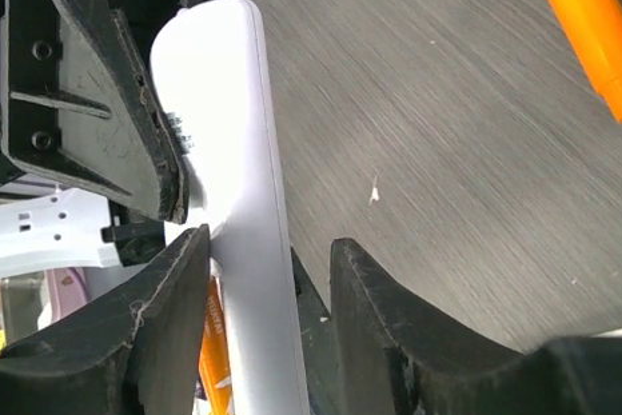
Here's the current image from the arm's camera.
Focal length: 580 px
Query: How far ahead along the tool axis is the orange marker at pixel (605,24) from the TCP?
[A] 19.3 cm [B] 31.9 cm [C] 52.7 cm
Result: A
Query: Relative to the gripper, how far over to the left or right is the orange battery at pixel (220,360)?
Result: 1.3 cm left
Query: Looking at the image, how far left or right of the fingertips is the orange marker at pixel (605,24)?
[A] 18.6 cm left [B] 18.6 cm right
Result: B
